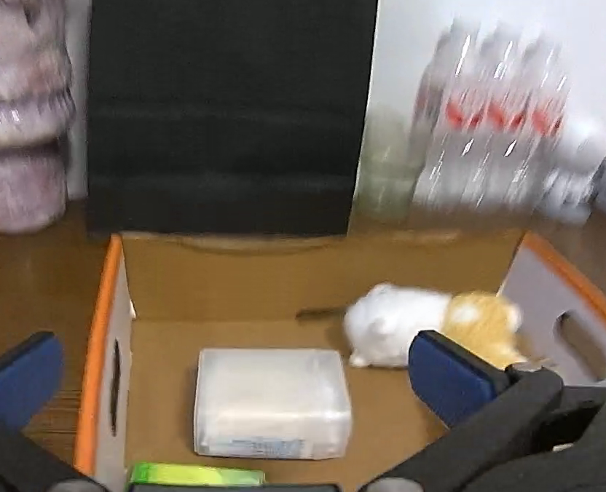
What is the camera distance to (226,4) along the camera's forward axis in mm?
418

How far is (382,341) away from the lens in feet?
1.143

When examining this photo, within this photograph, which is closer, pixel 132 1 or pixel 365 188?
pixel 132 1

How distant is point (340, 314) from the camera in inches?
16.56

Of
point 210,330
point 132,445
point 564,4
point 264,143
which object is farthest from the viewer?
point 564,4

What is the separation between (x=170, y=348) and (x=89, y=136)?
8.05 inches

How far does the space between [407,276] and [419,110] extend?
26.4 centimetres

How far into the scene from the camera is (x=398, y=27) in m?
0.567

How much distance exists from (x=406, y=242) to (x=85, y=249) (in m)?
0.280

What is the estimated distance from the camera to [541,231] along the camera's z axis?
62.6 centimetres

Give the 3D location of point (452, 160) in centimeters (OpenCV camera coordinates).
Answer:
(17.5, -9.7, 61.4)

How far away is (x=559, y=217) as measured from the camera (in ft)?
2.203

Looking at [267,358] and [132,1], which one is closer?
[267,358]

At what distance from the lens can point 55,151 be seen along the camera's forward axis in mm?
482

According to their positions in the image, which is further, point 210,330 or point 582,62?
point 582,62

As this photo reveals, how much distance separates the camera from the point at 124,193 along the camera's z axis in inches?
18.56

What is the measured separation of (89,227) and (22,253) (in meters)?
0.068

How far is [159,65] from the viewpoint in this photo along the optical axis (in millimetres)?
430

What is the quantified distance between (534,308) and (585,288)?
2.14 inches

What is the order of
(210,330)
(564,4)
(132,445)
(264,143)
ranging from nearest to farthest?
(132,445) → (210,330) → (264,143) → (564,4)

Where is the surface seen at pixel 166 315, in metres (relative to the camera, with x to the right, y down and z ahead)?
(-0.099, 0.052, 0.388)

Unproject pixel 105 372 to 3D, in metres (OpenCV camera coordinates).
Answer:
(-0.097, 0.064, 0.254)

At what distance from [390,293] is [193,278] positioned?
13.8 centimetres
